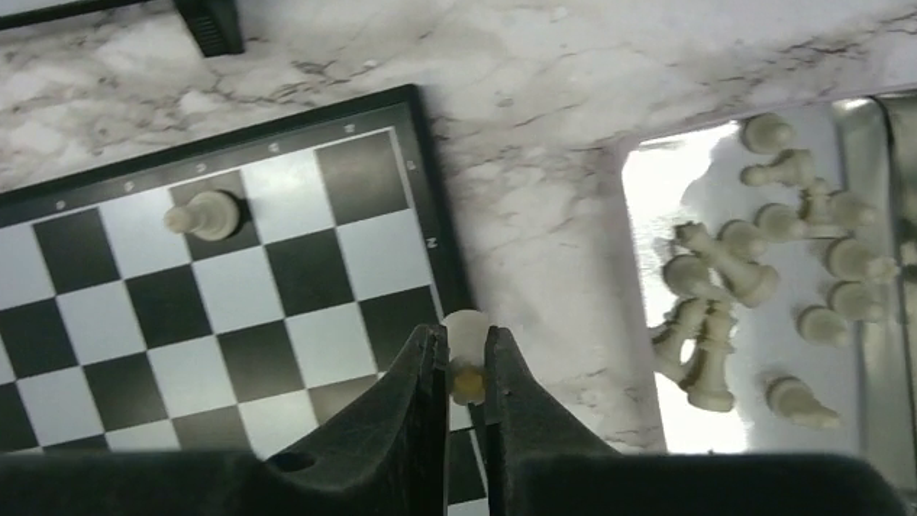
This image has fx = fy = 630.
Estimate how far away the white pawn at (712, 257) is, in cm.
24.1
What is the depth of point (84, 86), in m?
0.27
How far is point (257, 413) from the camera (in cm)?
26.9
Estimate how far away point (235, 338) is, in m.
0.26
